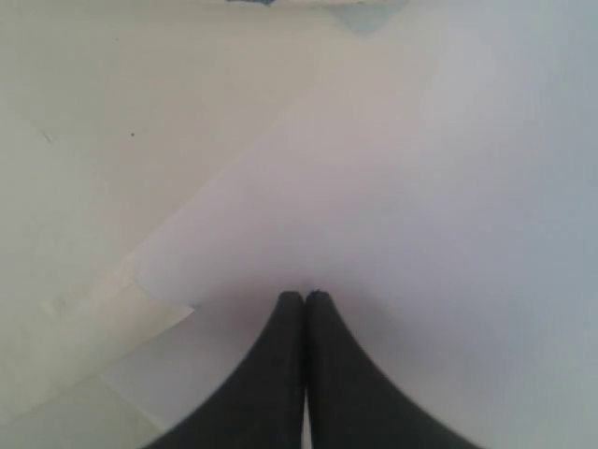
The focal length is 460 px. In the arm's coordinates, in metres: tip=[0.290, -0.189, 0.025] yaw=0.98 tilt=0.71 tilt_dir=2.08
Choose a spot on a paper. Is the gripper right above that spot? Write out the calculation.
Paper: pixel (420, 188)
Going straight down, the gripper lands at: (284, 326)
Offset right in the picture ~ 0.050 m
Offset up in the picture ~ 0.047 m
Picture right, in the arm's axes = (cos(yaw), sin(yaw)) = (cos(0.98), sin(0.98)) = (0.557, 0.830)
Picture up, in the arm's axes = (-sin(yaw), cos(yaw)) = (-0.830, 0.557)
Move = offset right * picture right + offset up * picture up = 0.050 * (0.557, 0.830) + 0.047 * (-0.830, 0.557) = (-0.011, 0.068) m
Target = tip + move = (0.290, -0.189) + (-0.011, 0.068) = (0.279, -0.121) m
Distance to move = sqrt((-0.011)**2 + 0.068**2) = 0.069 m
Lined up (within 0.02 m)? 0.069 >= 0.02, so no
